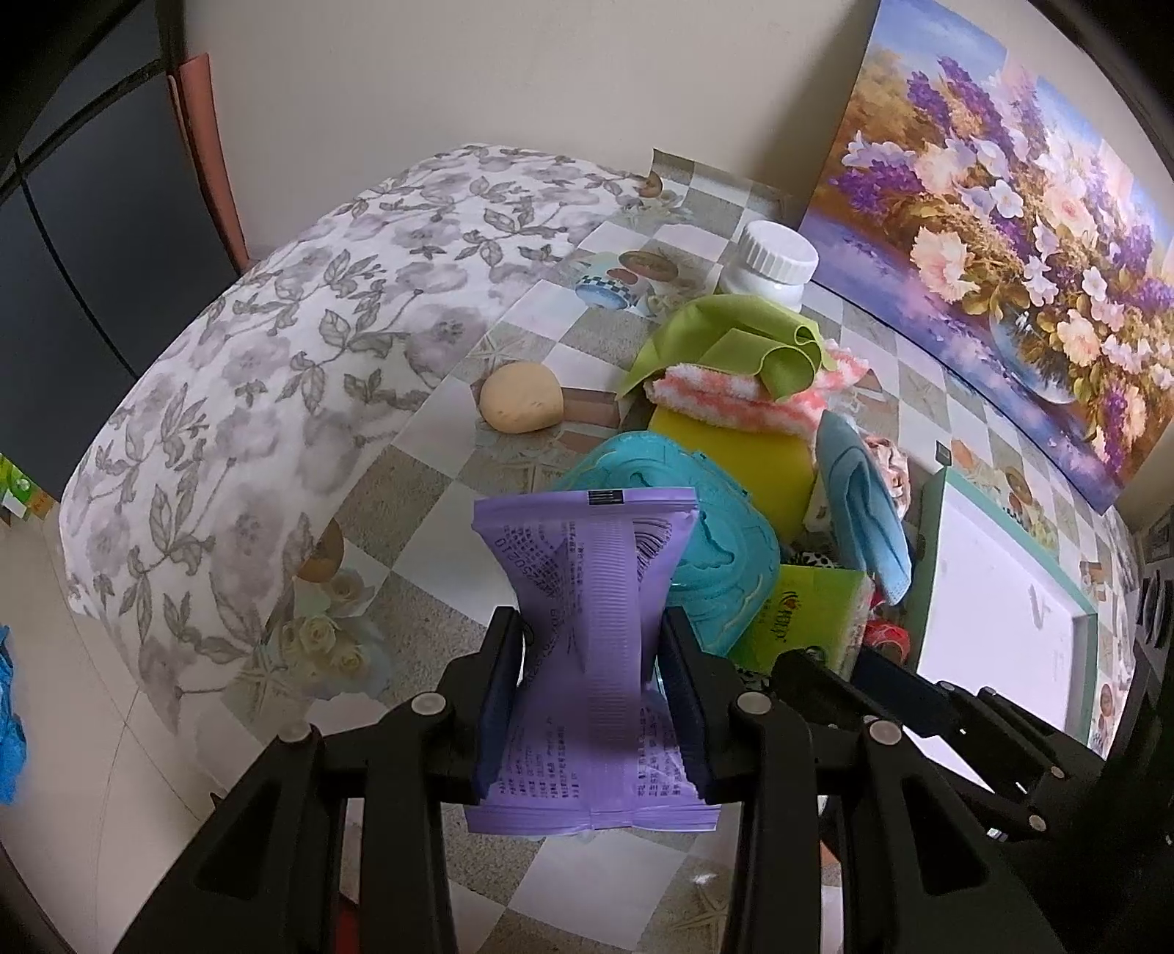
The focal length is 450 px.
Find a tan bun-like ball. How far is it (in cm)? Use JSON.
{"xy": [519, 395], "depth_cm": 25.5}
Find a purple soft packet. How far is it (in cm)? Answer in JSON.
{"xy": [588, 561], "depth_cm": 9.9}
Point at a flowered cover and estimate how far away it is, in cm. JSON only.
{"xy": [210, 485], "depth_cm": 22.8}
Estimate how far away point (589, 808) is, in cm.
8.5
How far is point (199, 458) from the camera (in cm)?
23.5
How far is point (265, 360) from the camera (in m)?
0.277
